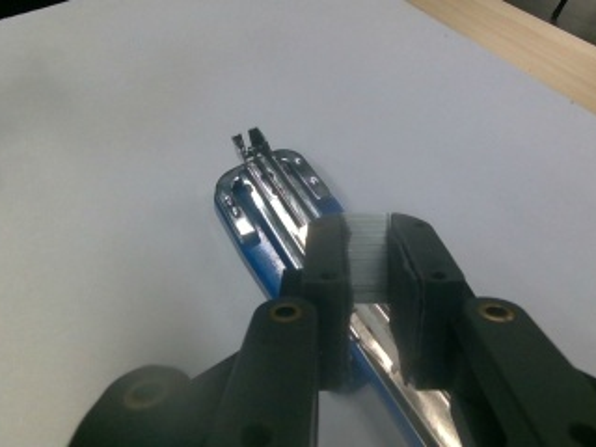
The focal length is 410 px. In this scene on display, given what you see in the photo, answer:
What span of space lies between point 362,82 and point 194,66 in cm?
13.5

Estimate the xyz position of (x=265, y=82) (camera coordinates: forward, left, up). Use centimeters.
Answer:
(30.0, 2.3, 10.4)

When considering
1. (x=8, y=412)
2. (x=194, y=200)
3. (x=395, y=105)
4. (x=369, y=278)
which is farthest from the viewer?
(x=395, y=105)

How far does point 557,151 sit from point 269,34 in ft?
0.79

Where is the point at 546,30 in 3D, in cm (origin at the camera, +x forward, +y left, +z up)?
(33.4, -21.7, 16.8)

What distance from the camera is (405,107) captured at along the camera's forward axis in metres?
0.27

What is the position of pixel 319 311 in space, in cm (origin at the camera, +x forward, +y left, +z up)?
(7.4, -0.4, -1.6)

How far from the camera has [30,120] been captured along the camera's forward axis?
0.31 meters

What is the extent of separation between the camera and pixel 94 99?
316 millimetres

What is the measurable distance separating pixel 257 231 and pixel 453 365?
0.458ft

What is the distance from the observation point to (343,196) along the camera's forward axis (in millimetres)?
228

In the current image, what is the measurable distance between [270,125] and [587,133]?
197mm

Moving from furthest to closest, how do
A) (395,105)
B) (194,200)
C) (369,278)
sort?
(395,105) → (194,200) → (369,278)

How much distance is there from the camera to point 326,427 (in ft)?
0.53

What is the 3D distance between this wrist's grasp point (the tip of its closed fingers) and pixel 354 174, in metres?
0.13

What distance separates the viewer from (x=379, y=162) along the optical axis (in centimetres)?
24.0

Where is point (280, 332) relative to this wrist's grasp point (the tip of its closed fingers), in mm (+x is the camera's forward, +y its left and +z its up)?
(-46, 20, -11)

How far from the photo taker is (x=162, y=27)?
370 millimetres

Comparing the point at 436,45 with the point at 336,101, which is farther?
the point at 436,45

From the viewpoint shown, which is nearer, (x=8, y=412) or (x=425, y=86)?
(x=8, y=412)

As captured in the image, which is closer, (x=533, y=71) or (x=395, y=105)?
(x=395, y=105)

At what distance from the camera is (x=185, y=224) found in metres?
0.23

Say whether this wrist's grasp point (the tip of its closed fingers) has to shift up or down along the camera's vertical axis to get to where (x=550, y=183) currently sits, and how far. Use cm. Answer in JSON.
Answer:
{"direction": "up", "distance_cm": 2.9}

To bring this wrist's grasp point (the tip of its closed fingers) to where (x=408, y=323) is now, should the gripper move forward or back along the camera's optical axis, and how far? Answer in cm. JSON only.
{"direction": "back", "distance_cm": 3.2}

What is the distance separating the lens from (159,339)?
19.3 cm

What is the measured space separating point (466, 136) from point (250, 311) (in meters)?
0.17

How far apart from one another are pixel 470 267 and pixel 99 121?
26.6cm
